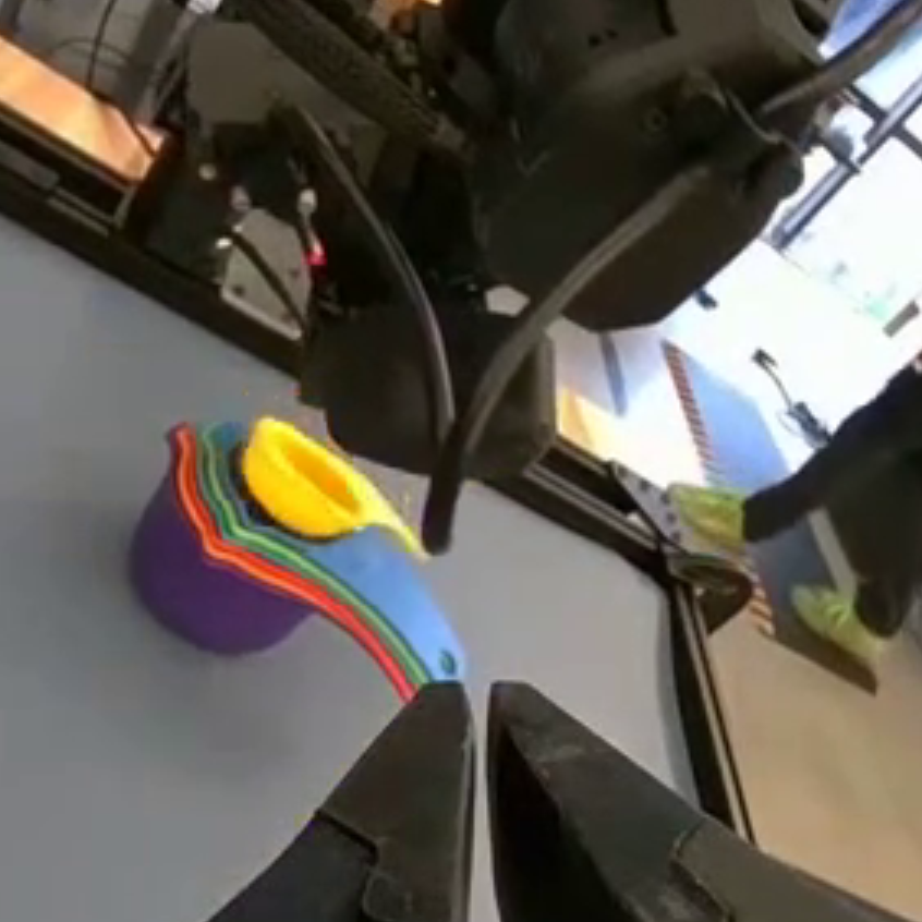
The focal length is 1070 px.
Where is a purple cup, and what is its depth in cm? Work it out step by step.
Location: (204, 599)
Edge pixels: (143, 518), (264, 647)
Apparent size = sqrt((264 - 143)**2 + (647 - 518)**2) = 177 px
Actual size ~ 7.0 cm
Distance = focal length * actual size / apparent size = 1070 * 7.0 / 177 = 42.3 cm
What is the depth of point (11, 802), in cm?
34.0
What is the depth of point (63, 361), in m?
0.497
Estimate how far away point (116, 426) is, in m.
0.489
